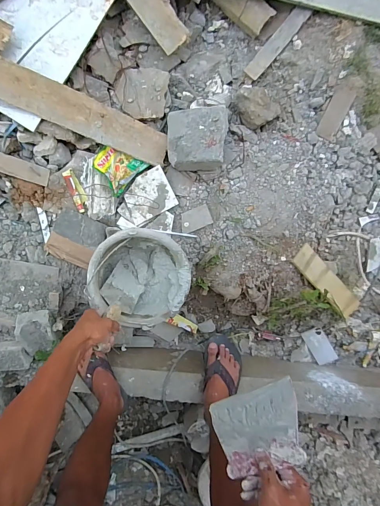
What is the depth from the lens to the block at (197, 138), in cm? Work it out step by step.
Opposite edges: (197, 107), (197, 171)
Real size across the view ≈ 17.5 cm
Size in pixels = 171 - 107 = 64 px
Focal length ≈ 300 px
Distance = focal length × real size / size in pixels = 300 × 17.5 / 64 = 82.0 cm
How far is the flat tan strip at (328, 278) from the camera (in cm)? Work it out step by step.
Opposite edges: (298, 252), (353, 312)
Real size across the view ≈ 25.4 cm
Size in pixels = √((353 - 298)² + (312 - 252)²) = 81 px
Distance = focal length × real size / size in pixels = 300 × 25.4 / 81 = 94.1 cm
